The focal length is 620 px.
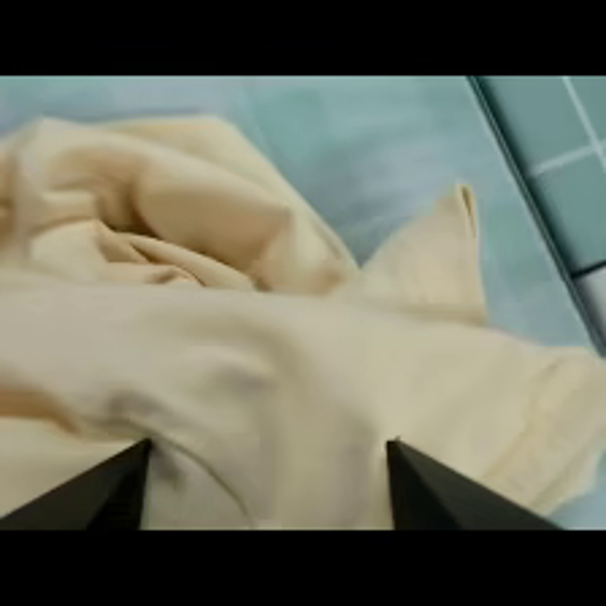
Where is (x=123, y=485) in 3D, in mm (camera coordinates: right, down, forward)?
(-37, 40, 166)

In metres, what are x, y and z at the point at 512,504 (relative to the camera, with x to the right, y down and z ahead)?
(0.058, 0.039, 0.146)

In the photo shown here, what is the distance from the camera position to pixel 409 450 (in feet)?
0.608

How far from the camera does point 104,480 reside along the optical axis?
16.0 centimetres

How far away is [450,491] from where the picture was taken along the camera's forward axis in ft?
0.505

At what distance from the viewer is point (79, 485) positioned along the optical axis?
6.11 inches

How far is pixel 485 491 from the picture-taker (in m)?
0.153

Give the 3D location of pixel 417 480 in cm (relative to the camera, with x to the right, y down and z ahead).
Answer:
(4.2, 3.9, 16.7)

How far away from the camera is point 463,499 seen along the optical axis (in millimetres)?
149

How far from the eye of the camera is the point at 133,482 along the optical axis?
0.176 metres

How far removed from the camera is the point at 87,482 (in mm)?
157

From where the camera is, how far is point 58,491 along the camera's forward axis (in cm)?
15.0
